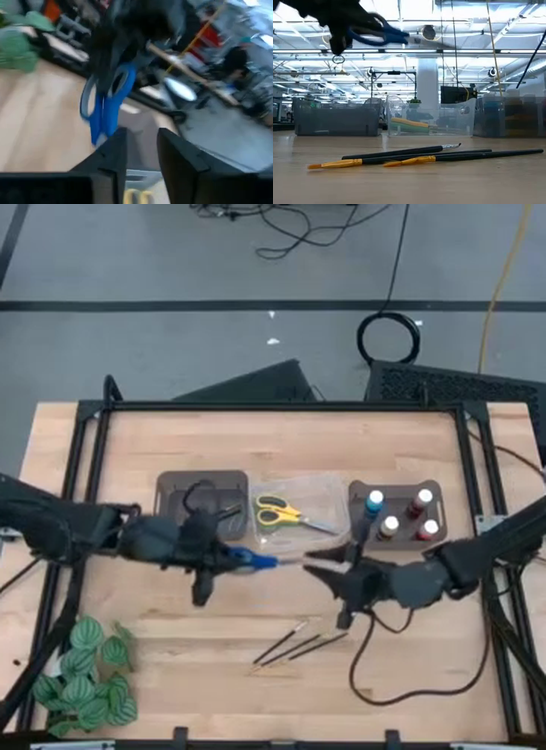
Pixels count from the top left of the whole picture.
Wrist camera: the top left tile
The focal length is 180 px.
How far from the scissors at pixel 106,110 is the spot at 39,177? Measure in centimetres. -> ~17.2 cm
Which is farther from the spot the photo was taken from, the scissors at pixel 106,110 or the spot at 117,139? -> The scissors at pixel 106,110
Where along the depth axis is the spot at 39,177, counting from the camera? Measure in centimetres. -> ~3.3 cm
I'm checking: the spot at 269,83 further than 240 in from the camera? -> No
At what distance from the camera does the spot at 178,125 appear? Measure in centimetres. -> ~73.5 cm
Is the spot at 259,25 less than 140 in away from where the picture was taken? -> No
